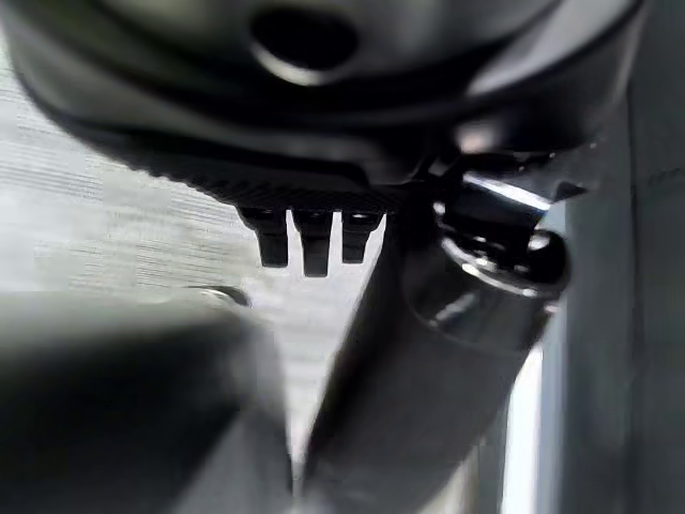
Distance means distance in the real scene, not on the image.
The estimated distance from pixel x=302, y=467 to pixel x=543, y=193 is 0.107 m.
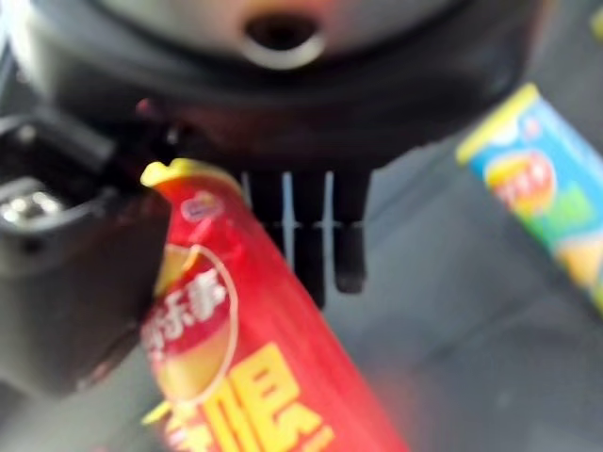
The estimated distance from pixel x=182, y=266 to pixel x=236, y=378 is 0.034 m.
